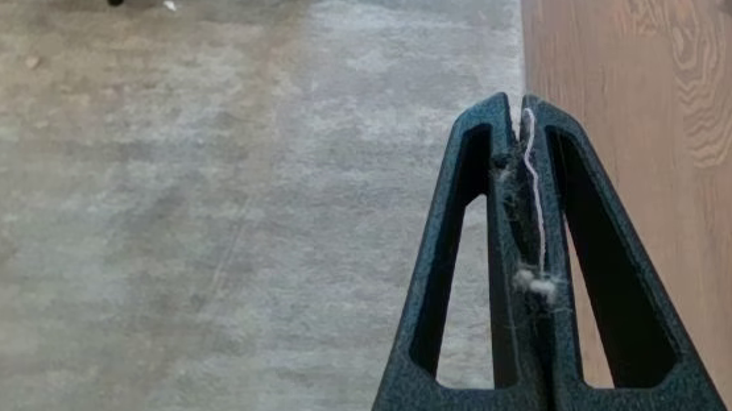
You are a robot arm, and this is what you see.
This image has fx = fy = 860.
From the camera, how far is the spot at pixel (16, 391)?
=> about 1.19 m
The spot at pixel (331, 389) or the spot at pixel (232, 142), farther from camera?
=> the spot at pixel (232, 142)
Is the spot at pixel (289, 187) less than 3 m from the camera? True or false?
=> true
